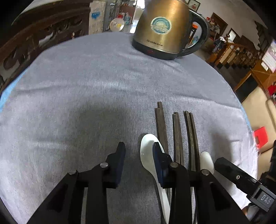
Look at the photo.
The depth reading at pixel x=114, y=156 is 0.091 m.
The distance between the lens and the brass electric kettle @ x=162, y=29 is 0.182 m.
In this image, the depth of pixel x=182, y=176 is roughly 0.061 m.
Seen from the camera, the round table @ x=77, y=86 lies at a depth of 0.154 m.
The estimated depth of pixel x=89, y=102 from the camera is 0.145 m.
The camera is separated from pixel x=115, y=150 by 0.121 m.
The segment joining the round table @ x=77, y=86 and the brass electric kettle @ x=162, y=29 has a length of 0.228 m.
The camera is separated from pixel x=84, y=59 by 0.194 m.
